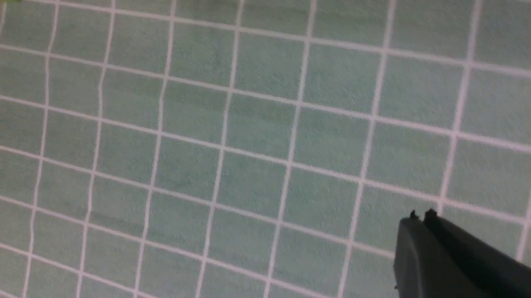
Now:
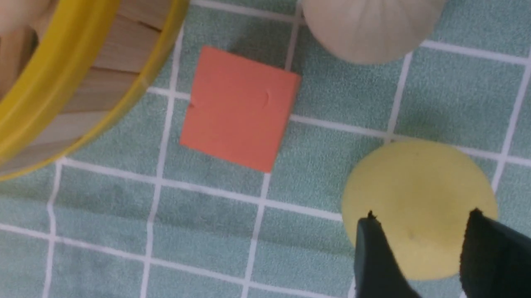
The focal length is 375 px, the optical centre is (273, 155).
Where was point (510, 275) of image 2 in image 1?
on the gripper
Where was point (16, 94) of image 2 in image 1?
out of view
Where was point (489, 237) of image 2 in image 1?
on the gripper
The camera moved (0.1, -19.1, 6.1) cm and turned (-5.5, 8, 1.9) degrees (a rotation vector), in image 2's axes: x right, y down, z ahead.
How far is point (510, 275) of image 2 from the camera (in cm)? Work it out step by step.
In image 1: it moves with the camera, so can't triangulate
Depth by eye: about 8.4 cm
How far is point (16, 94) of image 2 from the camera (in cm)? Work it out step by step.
In image 1: out of view, so can't triangulate
Depth by eye: about 10.3 cm
